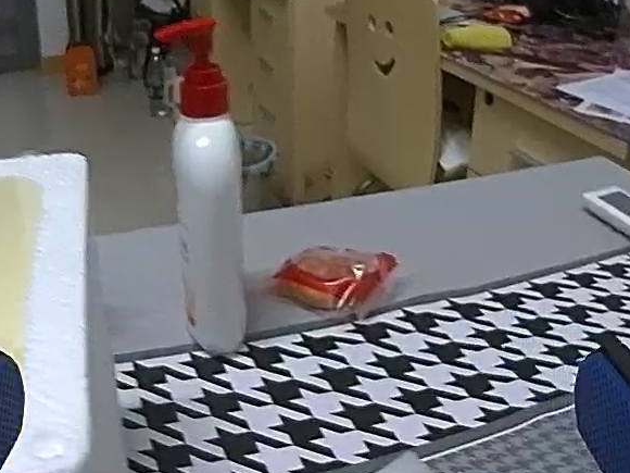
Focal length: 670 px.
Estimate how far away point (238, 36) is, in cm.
251.2
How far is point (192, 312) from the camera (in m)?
0.399
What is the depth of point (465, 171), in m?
1.185
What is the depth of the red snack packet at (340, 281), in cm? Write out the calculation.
Real size ≈ 7.9 cm
Edge pixels: (272, 275), (386, 285)
Size in pixels = √((386 - 272)² + (285 - 275)²) = 114 px
Distance = focal length · real size / size in pixels = 670 · 7.9 / 114 = 46.4 cm
